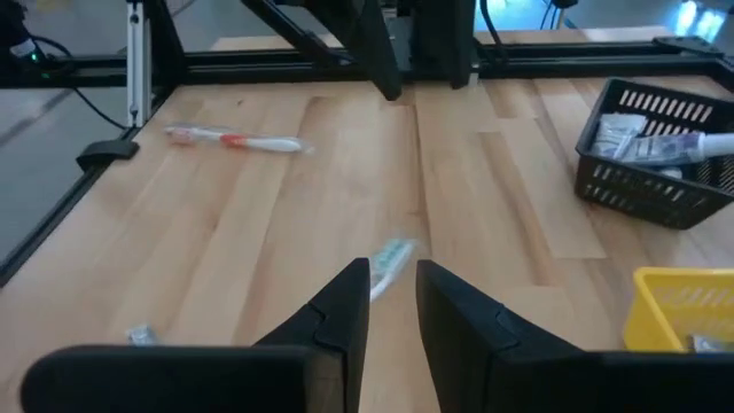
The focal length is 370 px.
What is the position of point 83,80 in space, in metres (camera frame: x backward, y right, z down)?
(-0.540, -0.412, -0.188)

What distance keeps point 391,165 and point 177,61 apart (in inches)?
13.98

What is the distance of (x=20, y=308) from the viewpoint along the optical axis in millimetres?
274

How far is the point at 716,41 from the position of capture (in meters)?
0.527

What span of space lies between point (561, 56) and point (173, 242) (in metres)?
0.552

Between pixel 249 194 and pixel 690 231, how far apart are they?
15.00 inches

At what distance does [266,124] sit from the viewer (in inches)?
17.53

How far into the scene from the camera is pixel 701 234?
0.298m

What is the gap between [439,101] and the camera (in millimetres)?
469

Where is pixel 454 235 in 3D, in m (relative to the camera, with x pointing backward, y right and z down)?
(-0.307, 0.075, 0.022)

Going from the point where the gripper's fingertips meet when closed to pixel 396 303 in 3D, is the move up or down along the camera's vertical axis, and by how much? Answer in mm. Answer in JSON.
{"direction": "down", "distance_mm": 49}

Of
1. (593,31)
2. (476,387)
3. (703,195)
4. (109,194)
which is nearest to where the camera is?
(476,387)

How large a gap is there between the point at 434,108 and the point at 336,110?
12.0 cm

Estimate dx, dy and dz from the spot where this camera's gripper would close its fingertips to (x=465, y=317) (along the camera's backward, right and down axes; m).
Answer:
(0.038, 0.009, 0.002)

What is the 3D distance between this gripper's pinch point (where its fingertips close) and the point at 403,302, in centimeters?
16.4

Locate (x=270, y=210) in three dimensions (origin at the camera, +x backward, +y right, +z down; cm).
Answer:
(-33.8, -8.5, 0.2)

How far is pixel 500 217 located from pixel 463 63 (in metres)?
0.177

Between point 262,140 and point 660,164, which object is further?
point 262,140

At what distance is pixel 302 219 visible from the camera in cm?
32.8

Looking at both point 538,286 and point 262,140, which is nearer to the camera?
point 538,286

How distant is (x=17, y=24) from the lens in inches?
20.44

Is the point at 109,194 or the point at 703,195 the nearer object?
the point at 703,195

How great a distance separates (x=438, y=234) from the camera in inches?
12.17

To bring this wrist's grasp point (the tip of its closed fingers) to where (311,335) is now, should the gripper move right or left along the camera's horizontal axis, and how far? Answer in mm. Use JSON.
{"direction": "left", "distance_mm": 19}

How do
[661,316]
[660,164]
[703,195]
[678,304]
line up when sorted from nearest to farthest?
[661,316], [678,304], [703,195], [660,164]

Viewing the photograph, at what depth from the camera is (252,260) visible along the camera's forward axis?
29.7 cm

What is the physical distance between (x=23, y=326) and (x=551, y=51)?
651 millimetres
